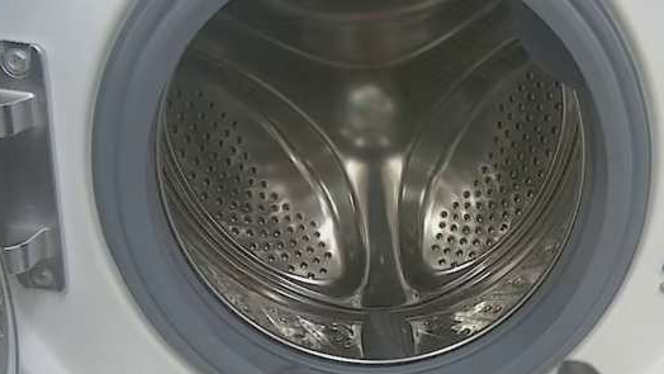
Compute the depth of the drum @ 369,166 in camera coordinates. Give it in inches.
That's 29.9 in.
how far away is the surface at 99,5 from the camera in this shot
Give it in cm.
Approximately 36.7 cm.
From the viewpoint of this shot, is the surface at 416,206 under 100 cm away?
Yep.
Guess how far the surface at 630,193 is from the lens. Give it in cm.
Looks like 37.7 cm.
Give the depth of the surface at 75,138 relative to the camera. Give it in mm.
The surface at 75,138 sits about 387 mm away.
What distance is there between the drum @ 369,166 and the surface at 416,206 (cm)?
Close to 7.3 cm.
